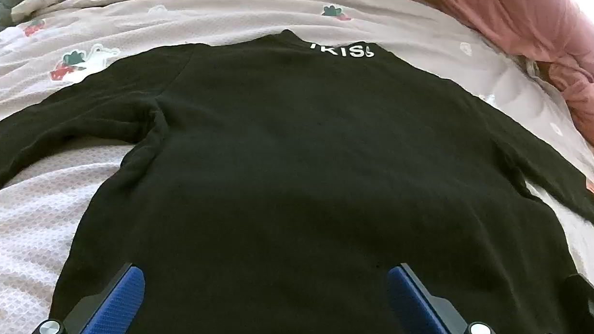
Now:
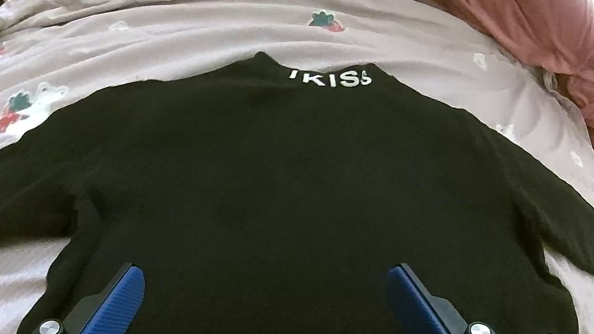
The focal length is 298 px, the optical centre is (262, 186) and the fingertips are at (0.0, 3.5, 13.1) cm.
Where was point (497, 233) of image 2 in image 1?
[480, 161]
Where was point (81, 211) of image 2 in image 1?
[155, 117]
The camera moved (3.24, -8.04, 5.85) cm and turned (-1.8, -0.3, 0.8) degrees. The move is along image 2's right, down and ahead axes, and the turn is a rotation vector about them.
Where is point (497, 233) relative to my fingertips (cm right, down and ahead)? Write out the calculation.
In image 1: (480, 161)
Lens distortion: too large to triangulate
Estimated depth ≈ 19.6 cm
Right of the camera ≈ 20.3 cm
Down from the camera ≈ 4.0 cm
From the fingertips = (right, down, depth) - fingertips = (20.3, 4.0, 19.6) - (0.0, 3.5, 13.1) = (20.3, 0.5, 6.5) cm
Would closing now pinch that exact spot? no
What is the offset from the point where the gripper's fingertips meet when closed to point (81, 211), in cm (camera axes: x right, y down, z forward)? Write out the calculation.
In image 1: (155, 117)
Lens distortion: too large to triangulate
Estimated depth ≈ 17.2 cm
Right of the camera ≈ -12.0 cm
Down from the camera ≈ 1.6 cm
From the fingertips = (right, down, depth) - fingertips = (-12.0, 1.6, 17.2) - (0.0, 3.5, 13.1) = (-12.0, -1.9, 4.1) cm
Would closing now pinch that exact spot? no
